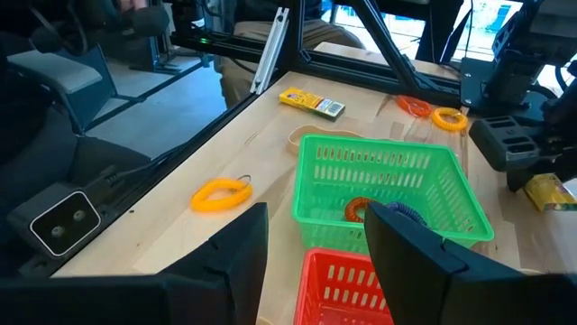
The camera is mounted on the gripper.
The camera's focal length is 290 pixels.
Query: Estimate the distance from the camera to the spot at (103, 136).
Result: Its depth is about 177.5 centimetres.
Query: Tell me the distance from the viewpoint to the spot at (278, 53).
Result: Looks like 51.7 centimetres.
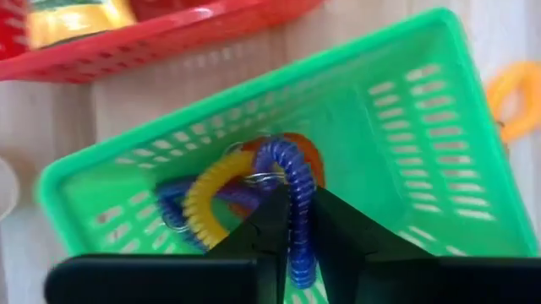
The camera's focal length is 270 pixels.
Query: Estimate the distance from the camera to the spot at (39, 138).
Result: Its depth is about 12.5 centimetres.
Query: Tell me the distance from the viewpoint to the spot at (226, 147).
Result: Looks like 13.7 centimetres.
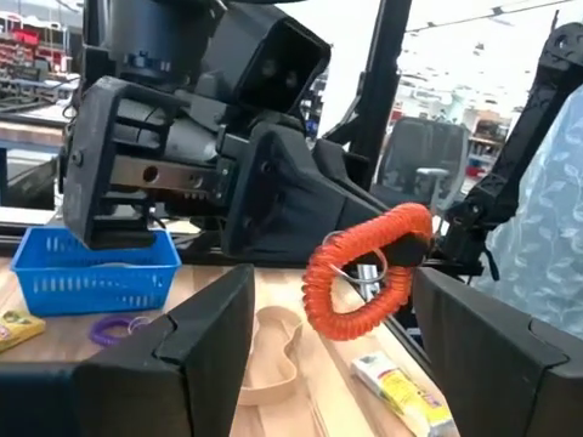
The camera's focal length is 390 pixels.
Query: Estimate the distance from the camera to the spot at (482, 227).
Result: Its depth is about 66.2 centimetres.
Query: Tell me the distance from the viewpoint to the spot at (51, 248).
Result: Looks like 45.7 centimetres.
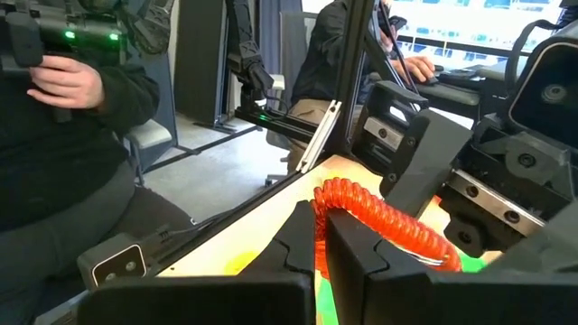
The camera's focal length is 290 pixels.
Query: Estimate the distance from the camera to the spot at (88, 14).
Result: Its depth is about 45.7 centimetres.
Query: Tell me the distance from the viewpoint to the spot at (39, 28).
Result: Looks like 41.8 centimetres.
